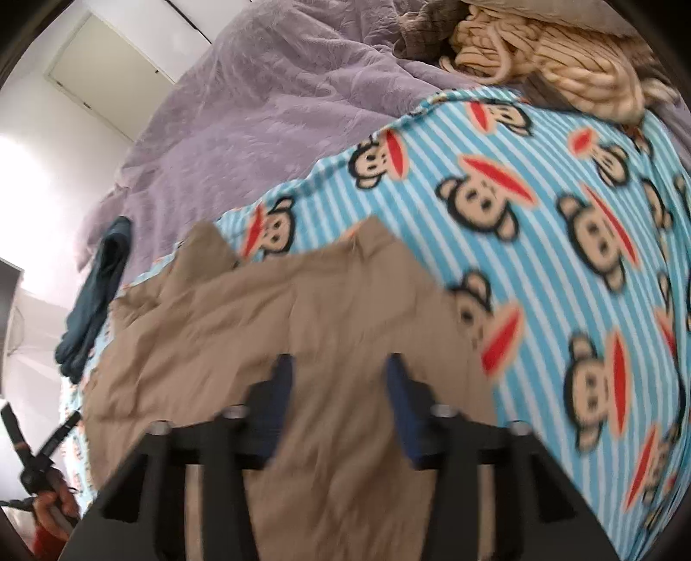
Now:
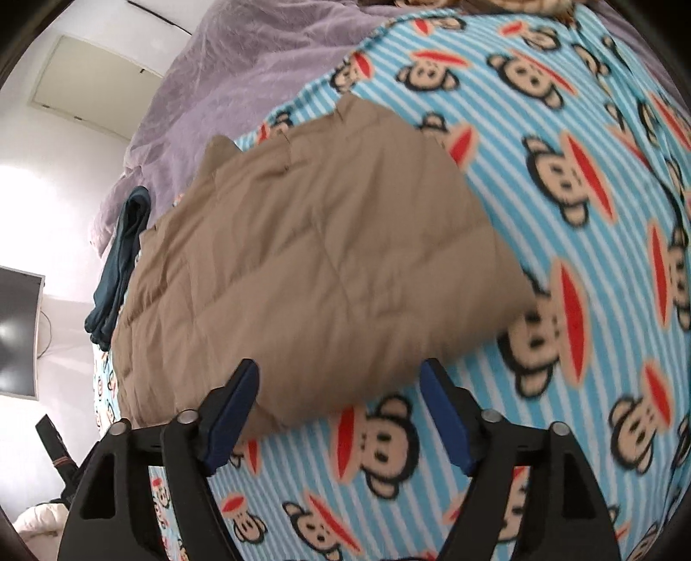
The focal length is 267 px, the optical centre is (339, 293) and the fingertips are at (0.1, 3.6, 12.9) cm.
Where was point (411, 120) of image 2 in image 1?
[447, 272]
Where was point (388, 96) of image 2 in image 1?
[422, 218]
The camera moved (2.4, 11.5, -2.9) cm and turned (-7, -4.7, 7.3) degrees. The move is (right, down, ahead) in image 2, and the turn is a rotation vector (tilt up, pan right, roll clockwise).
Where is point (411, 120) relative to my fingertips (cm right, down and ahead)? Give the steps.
Same point in image 1: (447, 272)
Lens distortion: too large to triangulate
Estimated depth ≈ 20.3 cm
Right of the camera ≈ 6.7 cm
Down from the camera ≈ -16.1 cm
From the fingertips = (right, down, depth) − fingertips = (6.7, -16.1, 20.3) − (0.1, 3.6, 12.9) = (6.6, -19.7, 7.4) cm
Is that point where the fingertips would close? no
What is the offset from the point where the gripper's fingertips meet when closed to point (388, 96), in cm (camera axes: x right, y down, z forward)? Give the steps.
Same point in image 1: (422, 218)
Lens distortion: too large to triangulate
Estimated depth ≈ 22.3 cm
Right of the camera ≈ 5.2 cm
Down from the camera ≈ -21.0 cm
From the fingertips = (right, down, depth) − fingertips = (5.2, -21.0, 22.3) − (0.1, 3.6, 12.9) = (5.1, -24.6, 9.4) cm
Is that point where the fingertips would close? no
